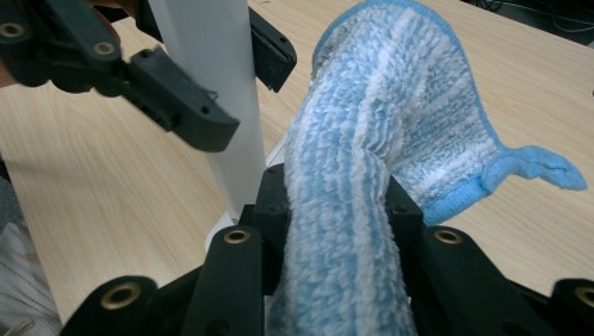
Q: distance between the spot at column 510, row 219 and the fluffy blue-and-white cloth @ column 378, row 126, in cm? Approximately 22.0 cm.
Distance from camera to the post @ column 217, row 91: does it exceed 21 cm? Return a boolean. False
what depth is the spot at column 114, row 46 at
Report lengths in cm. Its depth is about 9.7 cm.
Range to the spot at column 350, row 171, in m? 0.078 m from the camera.
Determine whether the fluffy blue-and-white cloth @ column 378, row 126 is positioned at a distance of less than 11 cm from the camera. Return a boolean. True
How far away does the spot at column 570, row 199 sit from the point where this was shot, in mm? I'd say 249 mm.
